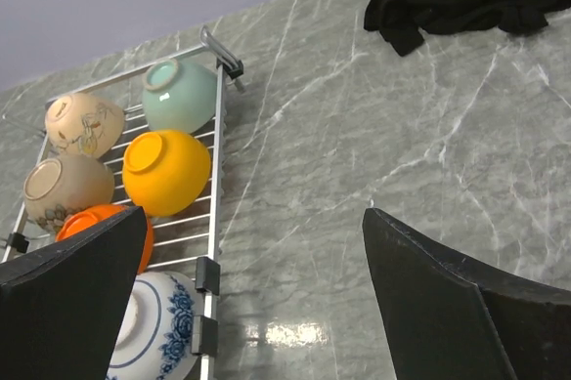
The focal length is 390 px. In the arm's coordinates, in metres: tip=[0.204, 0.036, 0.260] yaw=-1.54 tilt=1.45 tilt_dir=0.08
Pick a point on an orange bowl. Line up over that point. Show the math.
Orange bowl: pixel (89, 214)
Where the gripper would land: (366, 328)
Gap right in the picture ≈ -0.270 m
Gap up in the picture ≈ 0.117 m
Picture right, in the arm's axes = (cos(yaw), sin(yaw)) = (cos(-1.54), sin(-1.54)) = (0.031, -1.000)
Picture up, in the arm's axes = (-sin(yaw), cos(yaw)) = (1.000, 0.031)
Move = gap right × picture right + gap up × picture up = -0.270 × (0.031, -1.000) + 0.117 × (1.000, 0.031) = (0.109, 0.274) m
Goal = tip + move = (0.204, 0.036) + (0.109, 0.274) = (0.313, 0.310) m
Length of the move = √(0.109² + 0.274²) = 0.295 m
Lined up before the move (within 0.02 m)? 0.295 ≥ 0.02, so no
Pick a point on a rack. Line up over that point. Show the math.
Rack: pixel (229, 72)
Where the gripper would land: (366, 328)
Gap right in the picture ≈ -0.132 m
Gap up in the picture ≈ 0.325 m
Picture right, in the arm's axes = (cos(yaw), sin(yaw)) = (cos(-1.54), sin(-1.54)) = (0.031, -1.000)
Picture up, in the arm's axes = (-sin(yaw), cos(yaw)) = (1.000, 0.031)
Move = gap right × picture right + gap up × picture up = -0.132 × (0.031, -1.000) + 0.325 × (1.000, 0.031) = (0.321, 0.142) m
Goal = tip + move = (0.204, 0.036) + (0.321, 0.142) = (0.525, 0.178) m
Length of the move = √(0.321² + 0.142²) = 0.351 m
Lined up before the move (within 0.02 m)? 0.351 ≥ 0.02, so no
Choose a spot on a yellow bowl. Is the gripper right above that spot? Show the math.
Yellow bowl: pixel (165, 173)
Where the gripper would land: (366, 328)
Gap right in the picture ≈ -0.180 m
Gap up in the picture ≈ 0.156 m
Picture right, in the arm's axes = (cos(yaw), sin(yaw)) = (cos(-1.54), sin(-1.54)) = (0.031, -1.000)
Picture up, in the arm's axes = (-sin(yaw), cos(yaw)) = (1.000, 0.031)
Move = gap right × picture right + gap up × picture up = -0.180 × (0.031, -1.000) + 0.156 × (1.000, 0.031) = (0.150, 0.185) m
Goal = tip + move = (0.204, 0.036) + (0.150, 0.185) = (0.354, 0.221) m
Length of the move = √(0.150² + 0.185²) = 0.238 m
Lined up (within 0.02 m)? 0.238 ≥ 0.02, so no
